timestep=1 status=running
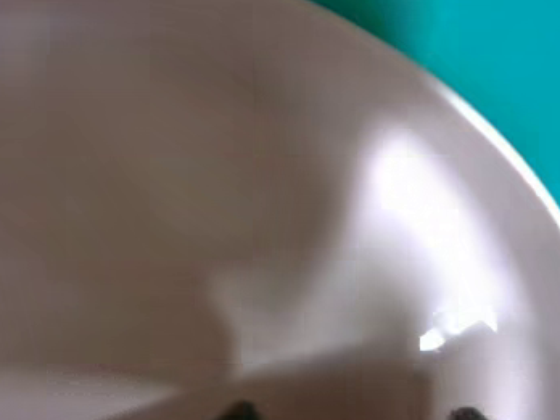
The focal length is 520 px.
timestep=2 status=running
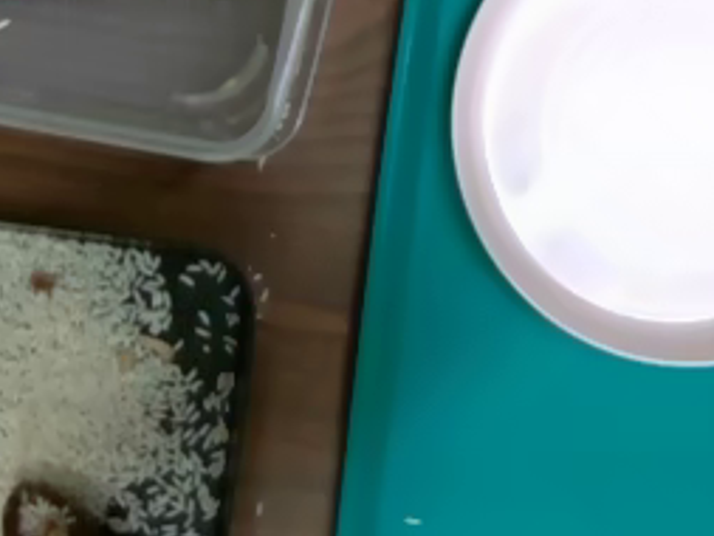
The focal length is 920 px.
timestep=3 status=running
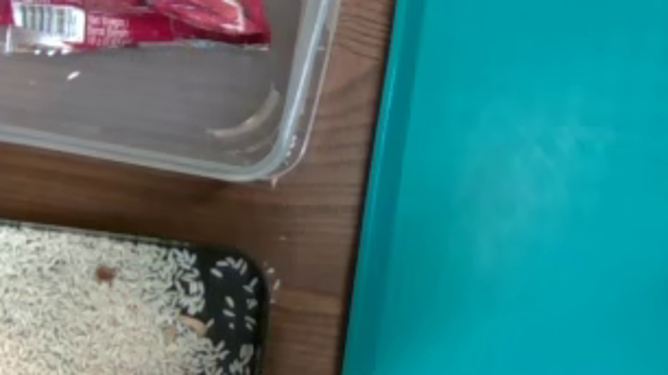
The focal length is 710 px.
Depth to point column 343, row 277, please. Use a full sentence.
The camera is separated from point column 343, row 277 by 37.0 cm.
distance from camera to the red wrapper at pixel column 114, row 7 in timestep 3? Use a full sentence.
The red wrapper at pixel column 114, row 7 in timestep 3 lies at roughly 35.0 cm from the camera.
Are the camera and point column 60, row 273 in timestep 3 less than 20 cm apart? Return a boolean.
false
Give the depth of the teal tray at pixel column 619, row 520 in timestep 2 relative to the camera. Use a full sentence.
Seen from the camera, the teal tray at pixel column 619, row 520 in timestep 2 lies at a depth of 37.9 cm.
